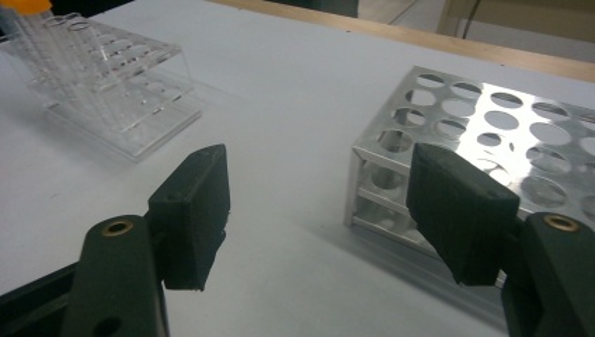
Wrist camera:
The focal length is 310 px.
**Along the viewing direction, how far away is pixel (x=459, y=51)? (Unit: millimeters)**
421 millimeters

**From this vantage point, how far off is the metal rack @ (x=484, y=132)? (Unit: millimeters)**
163 millimeters

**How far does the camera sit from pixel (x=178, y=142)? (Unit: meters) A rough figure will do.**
0.28 meters

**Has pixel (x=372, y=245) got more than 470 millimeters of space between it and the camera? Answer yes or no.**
No

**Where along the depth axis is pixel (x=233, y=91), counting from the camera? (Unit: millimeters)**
333 millimeters

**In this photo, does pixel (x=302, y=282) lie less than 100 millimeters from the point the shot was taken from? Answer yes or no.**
No

